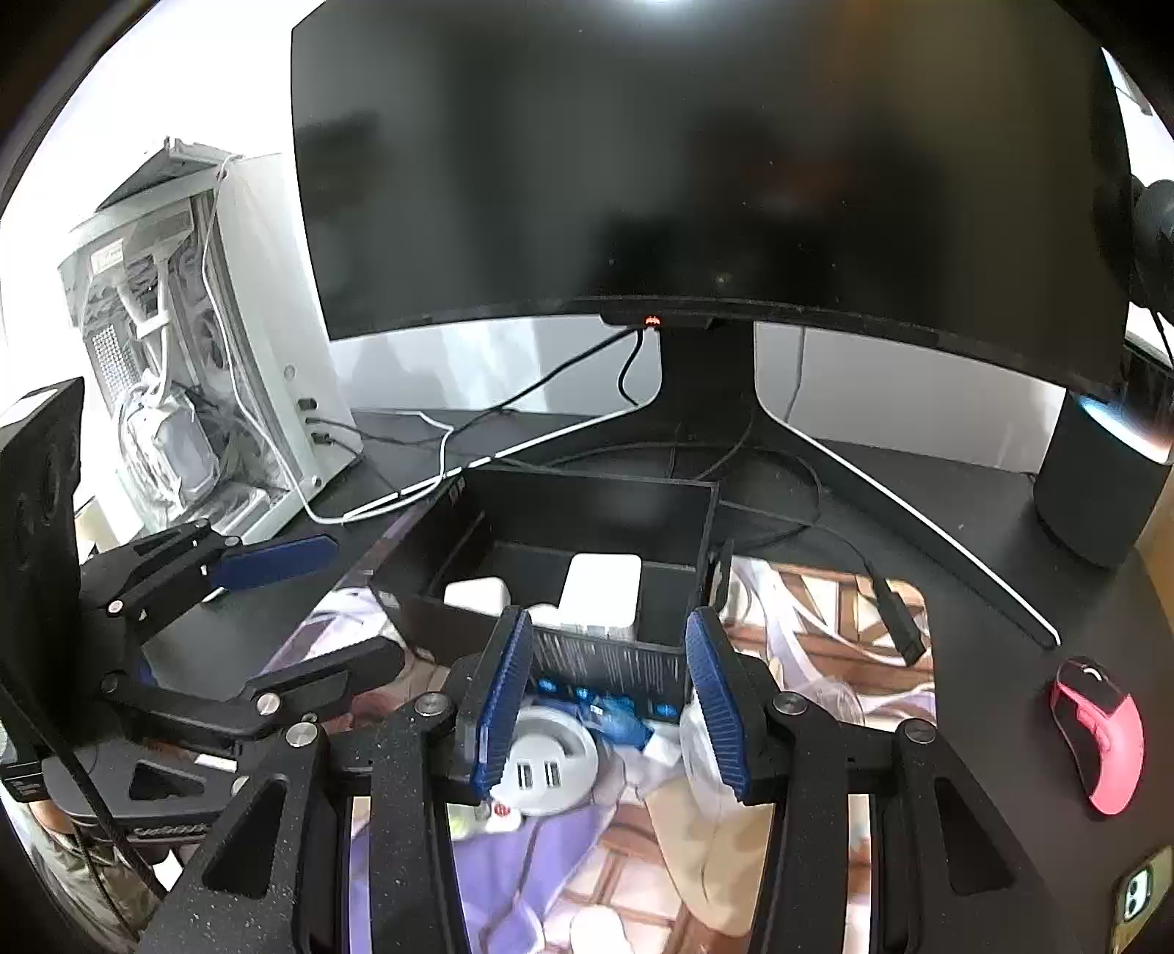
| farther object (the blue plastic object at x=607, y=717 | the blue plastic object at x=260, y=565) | blue plastic object at x=607, y=717 |
